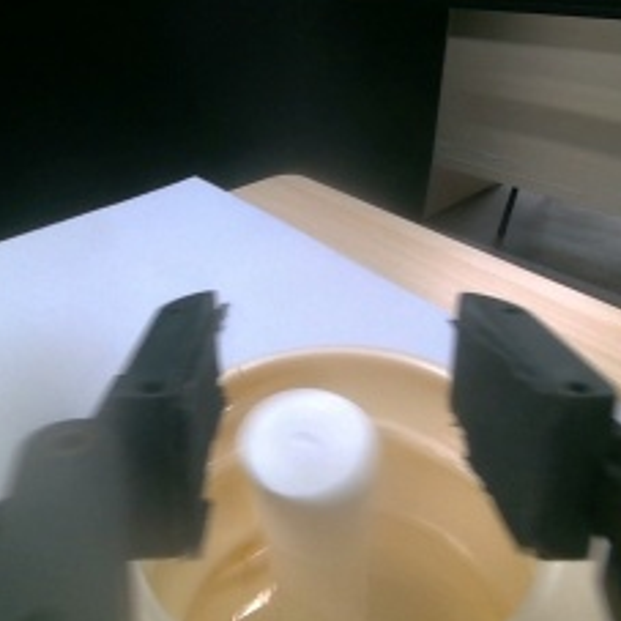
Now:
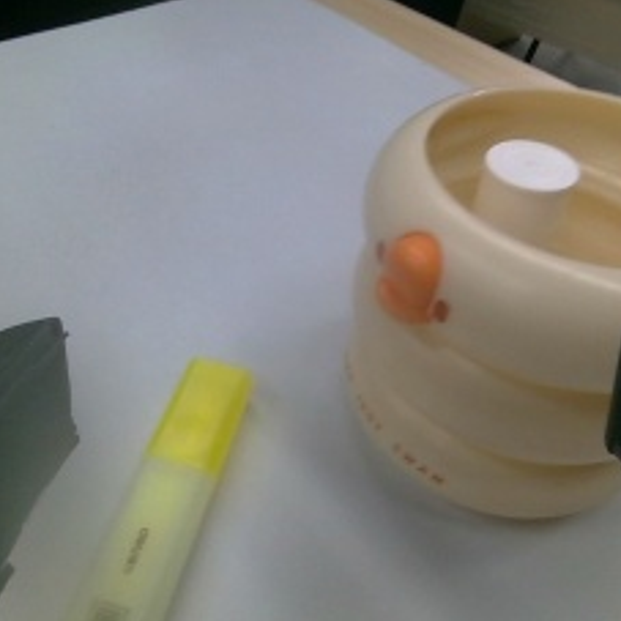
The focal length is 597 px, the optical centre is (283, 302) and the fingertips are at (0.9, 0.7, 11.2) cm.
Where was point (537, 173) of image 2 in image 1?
[304, 458]
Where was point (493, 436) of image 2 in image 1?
out of view
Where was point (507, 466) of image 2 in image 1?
out of view
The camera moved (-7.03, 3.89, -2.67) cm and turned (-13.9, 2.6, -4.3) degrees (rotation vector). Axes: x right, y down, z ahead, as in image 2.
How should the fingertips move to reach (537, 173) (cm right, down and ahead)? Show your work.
Same point in image 1: (304, 458)
Lens distortion: small
Without the rotation = (304, 458) rotated by (13.9, -2.6, 4.3) degrees = (271, 310)
Disparity in x = 271 - 537 = -266 px
Pixels from centre = 271 - 283 = -12 px
Depth = (focal length × move right - pixels from centre × move ahead) / disparity = (597 × (-7.03) - (-12) × (-2.67)) / (-266) = (-4196.91 - 32.04) / (-266) = -4228.95 / (-266) = 15.9 cm
Right of the camera = (x - centre x) × depth / focal length = (537 - 283) × 15.9 / 597 = 6.8 cm
Down from the camera = (y - centre y) × depth / focal length = (173 - 302) × 15.9 / 597 = -3.4 cm
Offset = (right, down, depth) - fingertips = (6.8, -3.4, 15.9) - (0.9, 0.7, 11.2) = (5.9, -4.1, 4.7) cm
If I closed now, would that point be between the fingertips? no
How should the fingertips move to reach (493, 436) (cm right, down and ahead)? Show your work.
Same point in image 1: out of view, so can't triangulate
Depth by eye ≈ 15.3 cm
Right of the camera = (x - centre x) × depth / focal length = (493 - 283) × 15.3 / 597 = 5.4 cm
Down from the camera = (y - centre y) × depth / focal length = (436 - 302) × 15.3 / 597 = 3.4 cm
Offset = (right, down, depth) - fingertips = (5.4, 3.4, 15.3) - (0.9, 0.7, 11.2) = (4.5, 2.7, 4.1) cm
If I closed now, would that point be between the fingertips? no
